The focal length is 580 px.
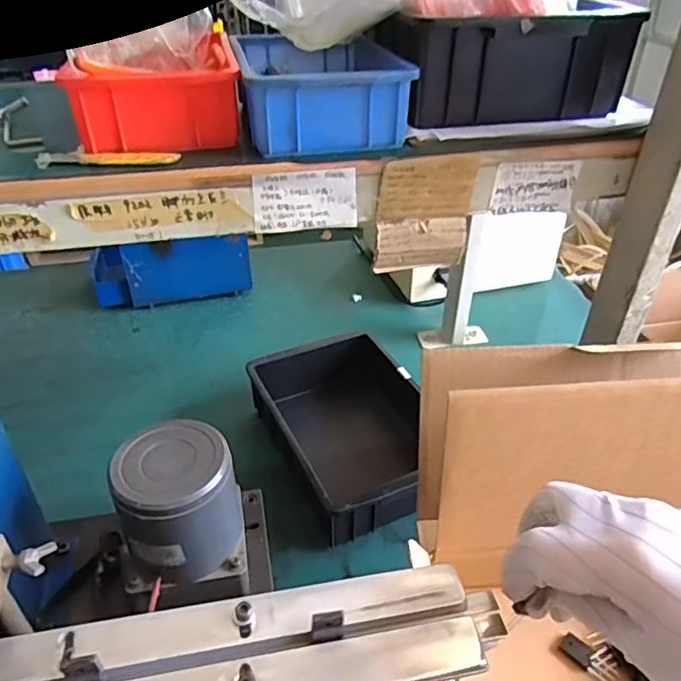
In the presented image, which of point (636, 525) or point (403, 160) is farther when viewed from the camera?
point (403, 160)

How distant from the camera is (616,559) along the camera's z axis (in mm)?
244

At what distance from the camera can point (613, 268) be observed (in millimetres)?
565

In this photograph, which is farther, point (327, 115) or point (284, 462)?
point (284, 462)

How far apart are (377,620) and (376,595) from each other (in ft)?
0.04

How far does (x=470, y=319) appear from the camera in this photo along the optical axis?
1035 mm

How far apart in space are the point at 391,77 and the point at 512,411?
0.852ft

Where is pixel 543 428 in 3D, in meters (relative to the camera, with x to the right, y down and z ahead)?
(0.138, 0.060, 0.395)

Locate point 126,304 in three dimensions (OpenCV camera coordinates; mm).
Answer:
(-406, -67, 1102)

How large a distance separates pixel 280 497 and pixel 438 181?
1.496ft

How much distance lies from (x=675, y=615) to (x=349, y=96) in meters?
0.38

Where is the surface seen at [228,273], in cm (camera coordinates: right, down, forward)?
(-21.5, -12.9, 111.8)

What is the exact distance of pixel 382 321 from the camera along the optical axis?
3.529 feet

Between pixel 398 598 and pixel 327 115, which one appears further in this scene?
pixel 327 115

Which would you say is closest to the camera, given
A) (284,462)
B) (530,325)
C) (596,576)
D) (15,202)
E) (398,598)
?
(596,576)

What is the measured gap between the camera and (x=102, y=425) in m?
0.81

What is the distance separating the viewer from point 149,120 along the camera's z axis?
0.45m

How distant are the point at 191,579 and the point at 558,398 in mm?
273

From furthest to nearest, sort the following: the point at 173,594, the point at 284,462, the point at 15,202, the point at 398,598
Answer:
the point at 284,462 > the point at 15,202 > the point at 173,594 > the point at 398,598

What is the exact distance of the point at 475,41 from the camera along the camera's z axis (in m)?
0.46

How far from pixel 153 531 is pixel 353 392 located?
526 mm

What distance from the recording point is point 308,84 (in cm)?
42.6

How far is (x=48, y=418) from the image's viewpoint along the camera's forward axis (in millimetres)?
833
